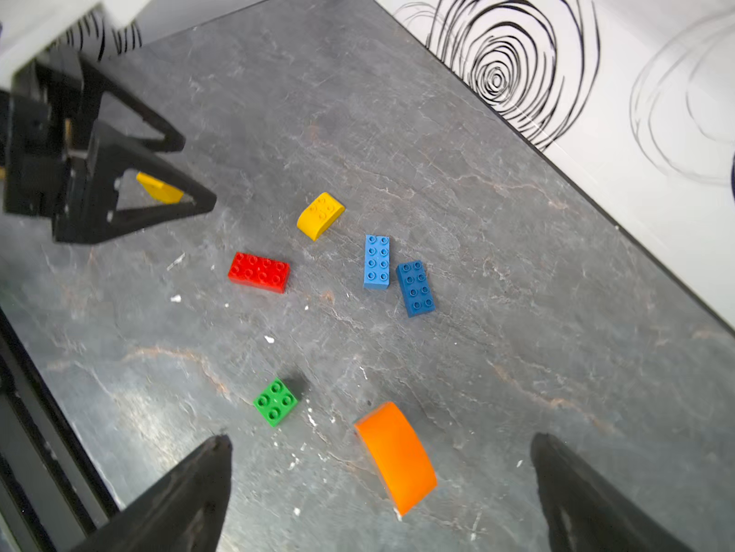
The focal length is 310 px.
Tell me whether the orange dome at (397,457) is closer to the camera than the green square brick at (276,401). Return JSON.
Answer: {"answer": true}
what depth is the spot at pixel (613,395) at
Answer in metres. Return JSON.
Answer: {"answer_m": 0.392}
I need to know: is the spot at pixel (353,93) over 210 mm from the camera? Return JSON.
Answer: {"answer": true}
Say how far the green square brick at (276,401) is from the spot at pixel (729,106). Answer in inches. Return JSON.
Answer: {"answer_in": 24.6}
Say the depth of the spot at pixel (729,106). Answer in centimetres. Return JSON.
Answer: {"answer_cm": 35.8}
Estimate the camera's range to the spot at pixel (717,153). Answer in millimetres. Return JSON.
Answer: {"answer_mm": 386}
